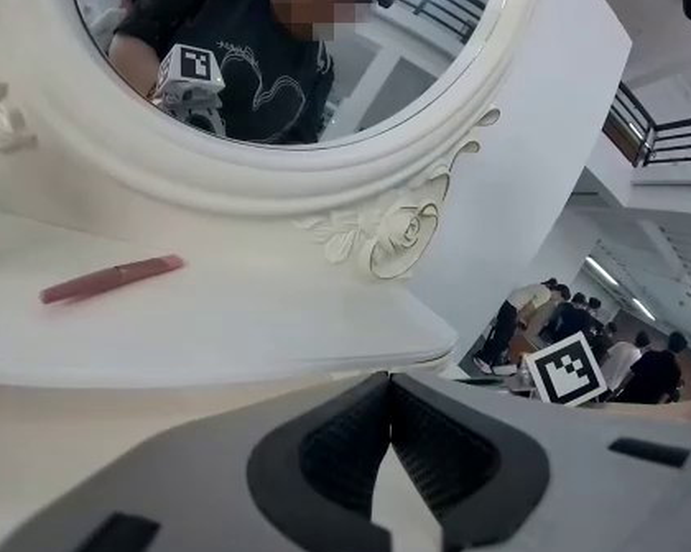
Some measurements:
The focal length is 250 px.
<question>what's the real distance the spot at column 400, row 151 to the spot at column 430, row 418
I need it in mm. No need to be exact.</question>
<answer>roughly 238mm</answer>
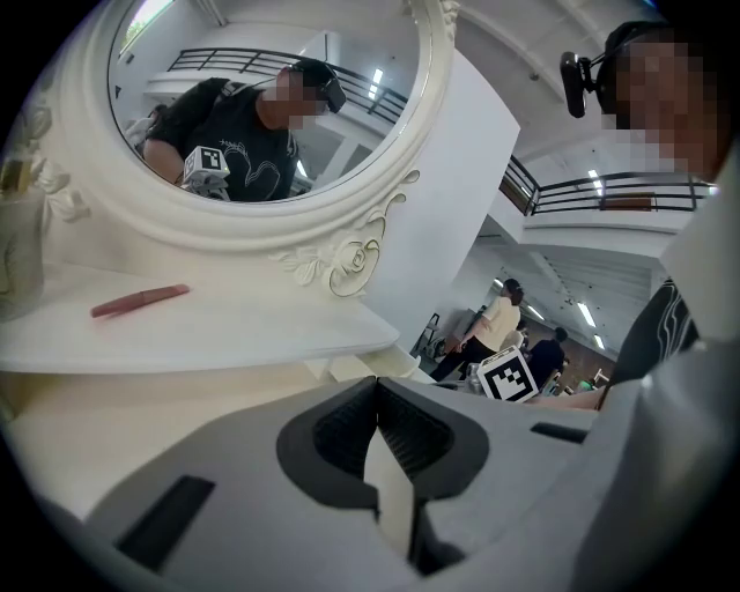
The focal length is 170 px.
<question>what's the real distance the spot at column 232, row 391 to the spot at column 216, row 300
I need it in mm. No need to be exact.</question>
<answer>roughly 110mm</answer>
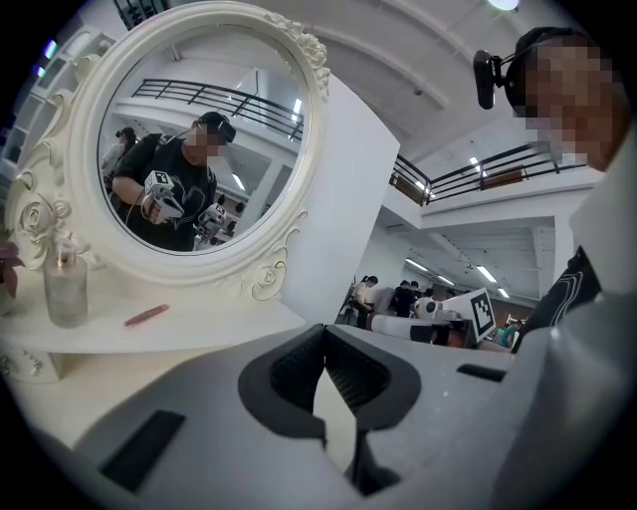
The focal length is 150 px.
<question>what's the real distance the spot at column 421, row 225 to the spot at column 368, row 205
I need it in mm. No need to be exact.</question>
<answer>roughly 2817mm</answer>
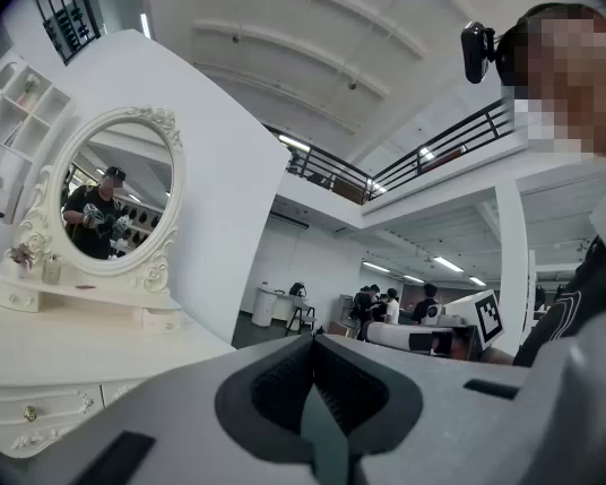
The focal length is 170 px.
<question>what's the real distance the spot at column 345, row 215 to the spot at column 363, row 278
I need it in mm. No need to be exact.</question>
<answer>roughly 2431mm</answer>
